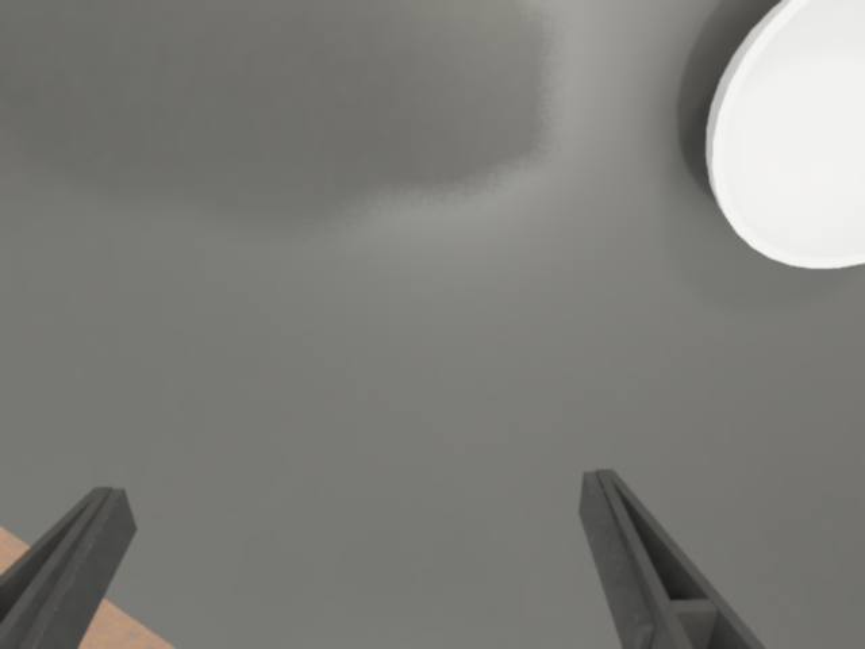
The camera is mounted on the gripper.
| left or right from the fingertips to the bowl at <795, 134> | right |
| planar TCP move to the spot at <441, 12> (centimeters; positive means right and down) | [+1.8, -6.2] |
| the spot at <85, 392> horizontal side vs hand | left |
